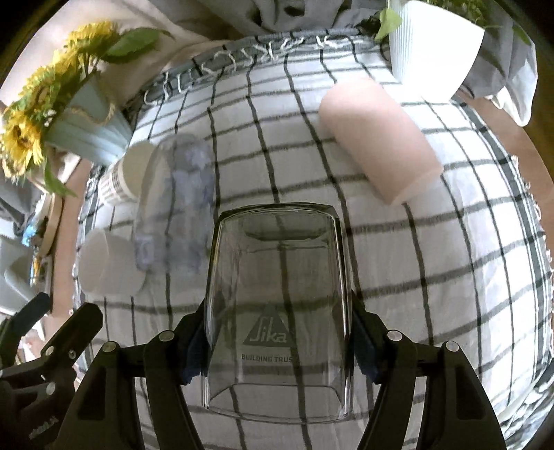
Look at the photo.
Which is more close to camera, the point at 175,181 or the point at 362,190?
point at 175,181
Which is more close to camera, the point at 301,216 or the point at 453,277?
point at 301,216
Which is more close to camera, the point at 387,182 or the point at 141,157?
point at 387,182
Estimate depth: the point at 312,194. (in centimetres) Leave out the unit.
18.7
